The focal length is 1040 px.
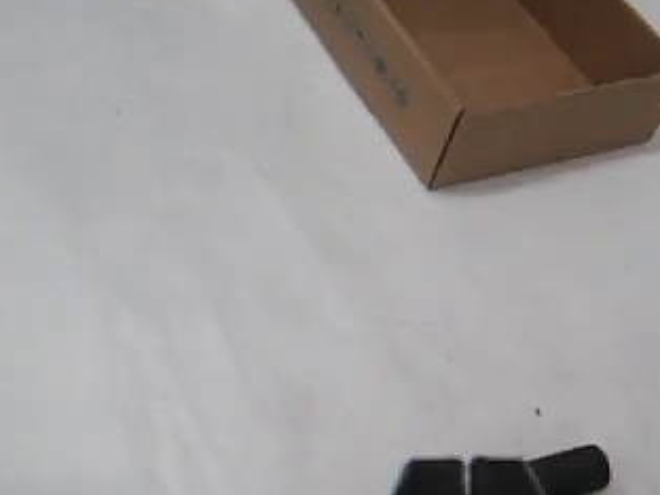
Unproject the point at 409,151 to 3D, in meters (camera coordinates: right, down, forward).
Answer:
(0.037, -0.045, 0.485)

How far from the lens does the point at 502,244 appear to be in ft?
1.535

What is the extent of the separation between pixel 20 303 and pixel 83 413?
0.170 feet

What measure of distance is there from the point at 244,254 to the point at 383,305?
0.060 m

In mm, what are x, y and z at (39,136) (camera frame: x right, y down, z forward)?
(-119, -46, 451)

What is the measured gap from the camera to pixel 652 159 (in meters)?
0.537

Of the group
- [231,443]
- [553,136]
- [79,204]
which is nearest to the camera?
[231,443]

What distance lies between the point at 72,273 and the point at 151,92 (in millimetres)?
113

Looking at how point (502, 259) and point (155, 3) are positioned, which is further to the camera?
point (155, 3)

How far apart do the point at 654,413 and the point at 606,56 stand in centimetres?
22.2

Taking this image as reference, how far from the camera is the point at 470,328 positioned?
1.412 feet

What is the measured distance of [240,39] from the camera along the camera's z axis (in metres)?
0.525

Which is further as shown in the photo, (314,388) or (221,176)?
(221,176)

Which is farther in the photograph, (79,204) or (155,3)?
(155,3)

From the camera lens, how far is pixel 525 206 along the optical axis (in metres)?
0.489

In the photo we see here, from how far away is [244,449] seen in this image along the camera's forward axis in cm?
37.1

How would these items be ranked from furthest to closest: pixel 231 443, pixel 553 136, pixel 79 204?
1. pixel 553 136
2. pixel 79 204
3. pixel 231 443

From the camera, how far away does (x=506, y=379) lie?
416mm

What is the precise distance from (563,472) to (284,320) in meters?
0.122

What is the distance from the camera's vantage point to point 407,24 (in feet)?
1.851

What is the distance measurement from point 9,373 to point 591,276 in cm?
24.7

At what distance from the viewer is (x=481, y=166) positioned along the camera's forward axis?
486 mm

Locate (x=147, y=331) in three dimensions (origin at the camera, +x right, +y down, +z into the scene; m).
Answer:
(-0.067, 0.031, 0.396)
